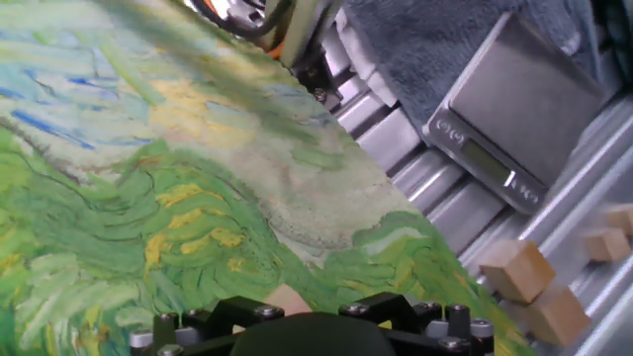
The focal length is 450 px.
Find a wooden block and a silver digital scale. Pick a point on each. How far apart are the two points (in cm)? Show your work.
Wooden block: pixel (515, 266), depth ≈ 30.8 cm
Silver digital scale: pixel (517, 110), depth ≈ 33.3 cm
Gap across the image ≈ 11.1 cm
Depth gap = 33.3 − 30.8 = 2.5 cm
Distance = √(gap across the image² + depth gap²) = √(11.1² + 2.5²) = 11.4 cm
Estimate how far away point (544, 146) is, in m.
0.335
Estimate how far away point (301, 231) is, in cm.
30.7
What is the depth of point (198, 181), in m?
0.295
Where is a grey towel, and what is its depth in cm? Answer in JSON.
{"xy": [422, 35], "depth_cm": 33.4}
